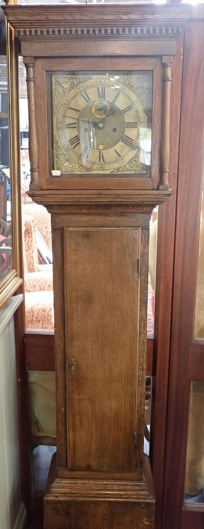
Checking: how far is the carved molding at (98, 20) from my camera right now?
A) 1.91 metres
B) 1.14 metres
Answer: A
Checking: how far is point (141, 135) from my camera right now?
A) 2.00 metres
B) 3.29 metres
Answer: A
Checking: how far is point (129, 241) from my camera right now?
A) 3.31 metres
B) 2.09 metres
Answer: B
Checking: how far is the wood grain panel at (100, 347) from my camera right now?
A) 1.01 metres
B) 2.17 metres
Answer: B
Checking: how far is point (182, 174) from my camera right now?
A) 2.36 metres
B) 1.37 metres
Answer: A
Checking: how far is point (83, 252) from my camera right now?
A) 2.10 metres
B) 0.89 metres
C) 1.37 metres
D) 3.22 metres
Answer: A
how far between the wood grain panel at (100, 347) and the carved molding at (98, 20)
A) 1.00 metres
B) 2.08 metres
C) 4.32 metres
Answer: A
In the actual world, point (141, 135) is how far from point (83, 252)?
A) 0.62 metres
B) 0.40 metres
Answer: B
